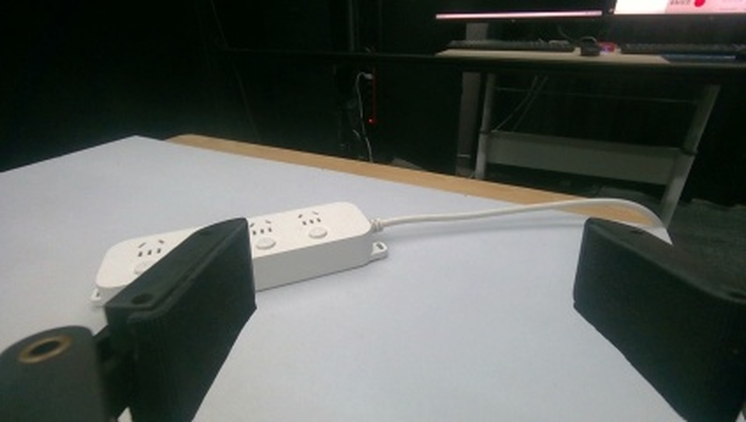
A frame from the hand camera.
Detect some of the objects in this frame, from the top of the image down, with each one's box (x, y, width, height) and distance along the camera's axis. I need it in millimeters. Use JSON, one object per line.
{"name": "black keyboard", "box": [447, 39, 128, 14], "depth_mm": 1377}
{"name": "black computer mouse", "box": [581, 42, 21, 14], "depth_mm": 1183}
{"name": "black keyboard", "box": [619, 44, 127, 12], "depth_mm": 1102}
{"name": "white power strip", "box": [91, 202, 296, 102], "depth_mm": 300}

